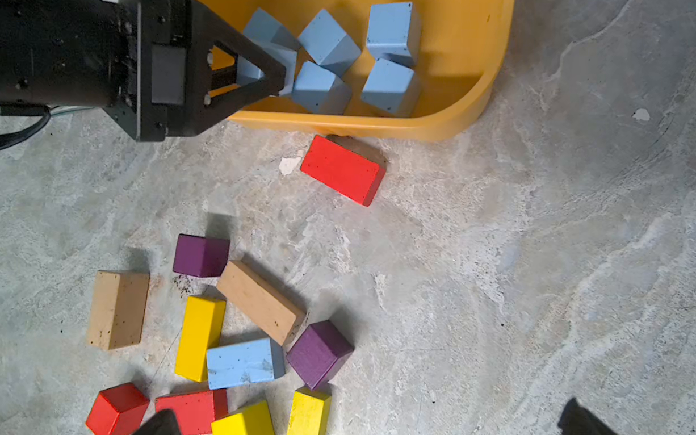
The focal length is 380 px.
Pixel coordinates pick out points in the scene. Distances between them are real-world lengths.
Measured point to point, the spot at pixel (362, 56) and the spot at pixel (146, 312) are 0.281 m apart.
The spot at pixel (362, 56) sits 0.302 m from the camera.
The image puts the spot at pixel (255, 243) at a depth of 0.320 m.
Measured from the camera, the spot at pixel (686, 339) is 0.209 m away.
Relative to the camera, the spot at pixel (146, 312) sits at a depth of 0.353 m.
Looking at the spot at pixel (664, 196) and the spot at pixel (172, 178), what sits nearer the lens is the spot at pixel (664, 196).
The camera sees the spot at pixel (393, 62) at a depth of 0.281 m.
The distance from the spot at pixel (664, 196) to the spot at pixel (255, 243) is 0.283 m.
